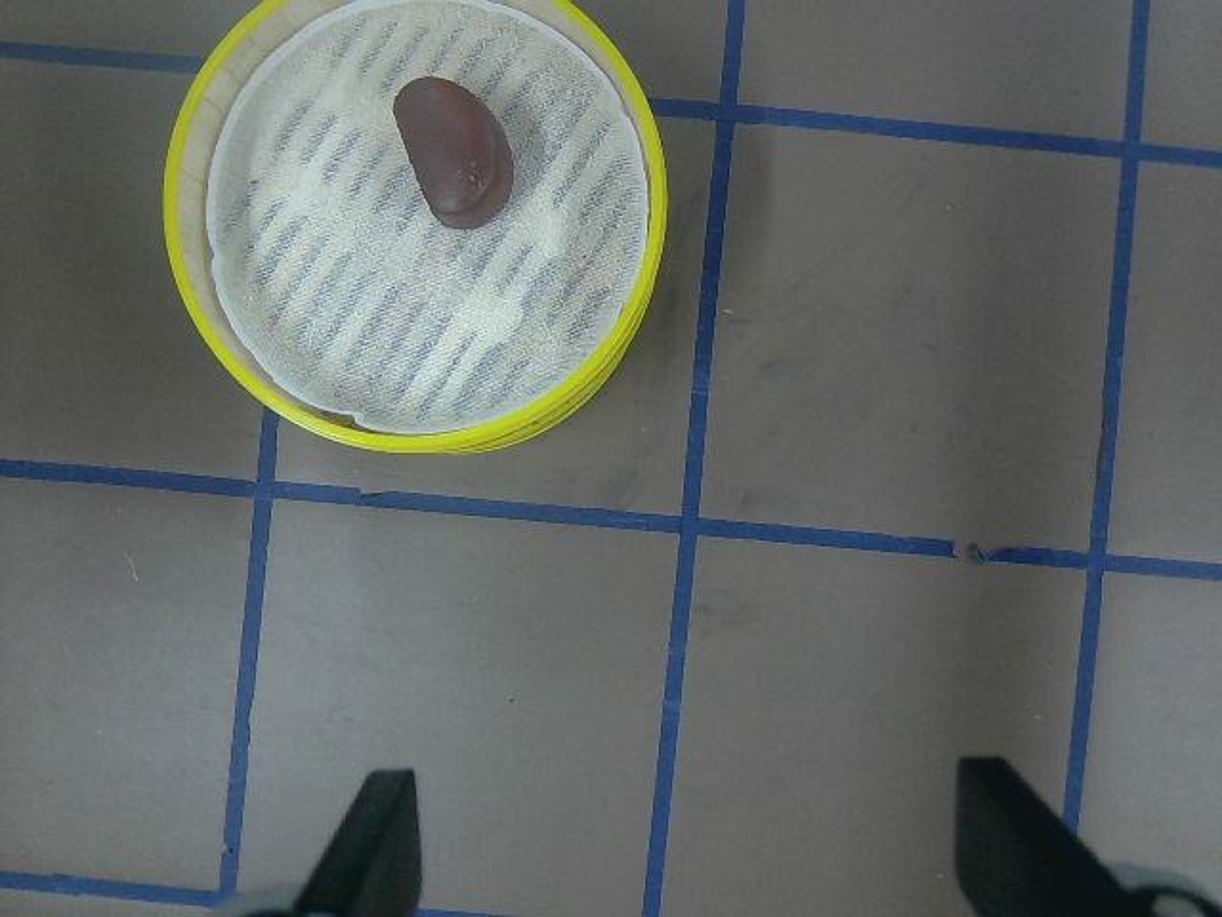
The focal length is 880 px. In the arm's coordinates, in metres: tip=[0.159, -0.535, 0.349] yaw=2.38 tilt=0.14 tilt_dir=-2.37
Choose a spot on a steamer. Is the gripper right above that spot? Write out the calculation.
Steamer: at (384, 325)
Where the gripper would land: (636, 589)
Offset right in the picture ≈ -0.119 m
Offset up in the picture ≈ 0.137 m
Picture right, in the arm's axes = (cos(yaw), sin(yaw)) = (cos(2.38), sin(2.38)) = (-0.724, 0.690)
Picture up, in the arm's axes = (-sin(yaw), cos(yaw)) = (-0.690, -0.724)
Move = offset right · picture right + offset up · picture up = -0.119 · (-0.724, 0.690) + 0.137 · (-0.690, -0.724) = (-0.008, -0.181) m
Target = tip + move = (0.159, -0.535) + (-0.008, -0.181) = (0.151, -0.716) m
Distance to move = √((-0.008)² + (-0.181)²) = 0.181 m
Lined up (within 0.02 m)? 0.181 ≥ 0.02, so no
